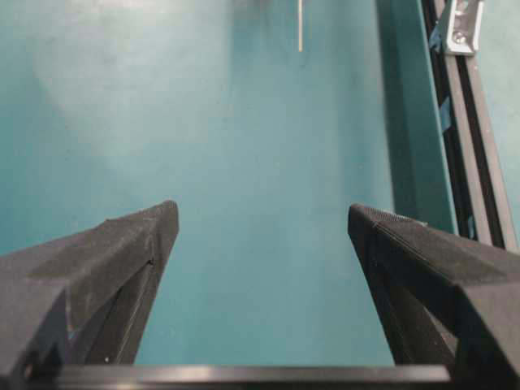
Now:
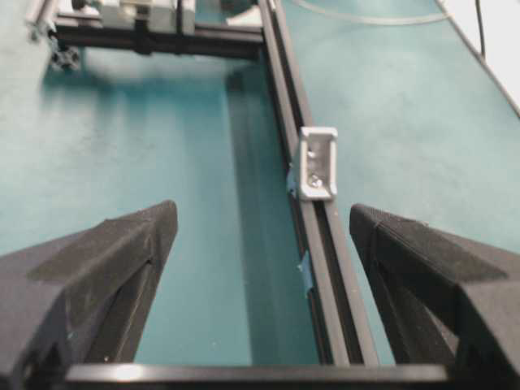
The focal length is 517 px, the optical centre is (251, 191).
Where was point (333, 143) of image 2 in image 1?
[481, 2]
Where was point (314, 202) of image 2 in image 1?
[456, 57]
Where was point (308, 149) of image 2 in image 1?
[456, 6]
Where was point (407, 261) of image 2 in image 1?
on the gripper
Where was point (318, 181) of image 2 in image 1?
[462, 38]
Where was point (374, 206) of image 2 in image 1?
[505, 69]
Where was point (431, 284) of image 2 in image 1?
on the gripper
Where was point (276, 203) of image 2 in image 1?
[415, 60]
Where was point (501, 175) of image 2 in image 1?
out of view
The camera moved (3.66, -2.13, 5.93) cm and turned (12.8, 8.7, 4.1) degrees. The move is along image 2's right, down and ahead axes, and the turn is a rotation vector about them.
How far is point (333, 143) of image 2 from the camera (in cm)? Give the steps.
Match in image 1: (481, 2)
Lens distortion: small
With the camera's turn undone = (481, 2) rotated by (-12.8, -8.7, -4.1) degrees = (374, 120)
Parallax in x = 374 - 333 = 41 px
Pixels from centre = 374 - 251 = 123 px
Depth = (focal length · move right - pixels from centre · move ahead) / parallax = (517 · 3.66 - 123 · 5.93) / 41 = (1892.22 - 729.39) / 41 = 1162.83 / 41 = 28.4 cm
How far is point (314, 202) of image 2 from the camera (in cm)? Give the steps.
Match in image 1: (456, 57)
Lens distortion: small
With the camera's turn undone = (456, 57) rotated by (-12.8, -8.7, -4.1) degrees = (359, 168)
Parallax in x = 359 - 314 = 45 px
Pixels from centre = 359 - 251 = 108 px
Depth = (focal length · move right - pixels from centre · move ahead) / parallax = (517 · 3.66 - 108 · 5.93) / 45 = (1892.22 - 640.44) / 45 = 1251.78 / 45 = 27.8 cm
